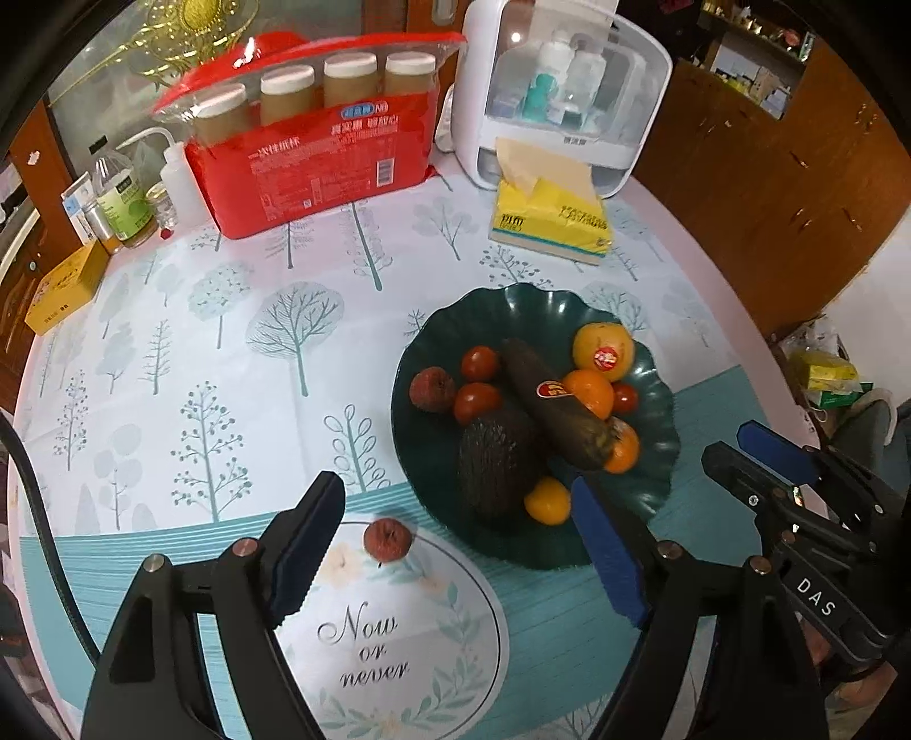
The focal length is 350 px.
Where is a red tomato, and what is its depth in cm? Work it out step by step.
Location: (476, 399)
Edge pixels: (453, 411), (496, 388)
Size in pixels = √((496 − 453)² + (411 − 388)²) = 49 px
Real size ≈ 3.4 cm
Distance from the camera = focal length × real size ÷ size in pixels = 350 × 3.4 ÷ 49 = 24.3 cm
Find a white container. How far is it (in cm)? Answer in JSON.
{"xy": [627, 122], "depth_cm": 32.3}
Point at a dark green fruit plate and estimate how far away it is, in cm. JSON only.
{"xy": [545, 319], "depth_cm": 30.6}
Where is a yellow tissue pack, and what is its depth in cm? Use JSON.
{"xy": [548, 209], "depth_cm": 32.3}
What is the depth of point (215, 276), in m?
0.312
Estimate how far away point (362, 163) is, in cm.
32.8
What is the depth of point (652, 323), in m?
0.340
